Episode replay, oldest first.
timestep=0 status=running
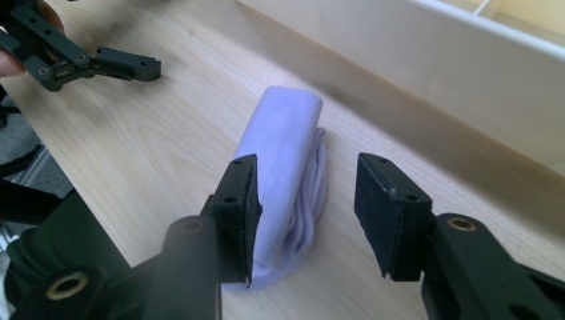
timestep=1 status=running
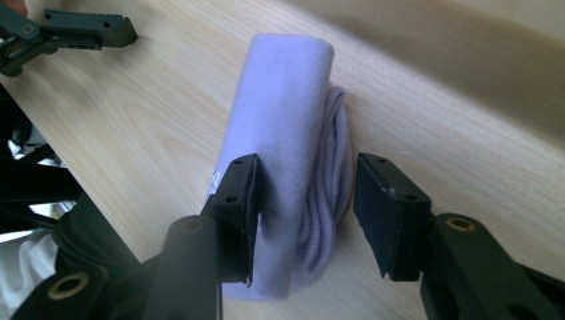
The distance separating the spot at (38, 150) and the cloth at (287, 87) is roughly 56.2 inches.
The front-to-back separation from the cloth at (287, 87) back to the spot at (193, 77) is 2.1 inches.
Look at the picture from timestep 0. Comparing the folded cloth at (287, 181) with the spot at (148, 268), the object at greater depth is the folded cloth at (287, 181).
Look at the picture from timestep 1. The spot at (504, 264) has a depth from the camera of 2.1 inches.
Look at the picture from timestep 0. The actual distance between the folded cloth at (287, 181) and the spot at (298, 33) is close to 4.1 inches.
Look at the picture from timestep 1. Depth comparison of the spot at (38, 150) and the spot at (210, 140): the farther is the spot at (38, 150).
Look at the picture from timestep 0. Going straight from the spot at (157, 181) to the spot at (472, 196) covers 7.2 inches.
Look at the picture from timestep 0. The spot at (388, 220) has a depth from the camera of 3.0 inches.
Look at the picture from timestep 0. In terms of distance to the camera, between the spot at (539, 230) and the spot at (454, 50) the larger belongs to the spot at (539, 230).
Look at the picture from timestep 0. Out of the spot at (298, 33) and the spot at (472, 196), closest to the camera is the spot at (472, 196).
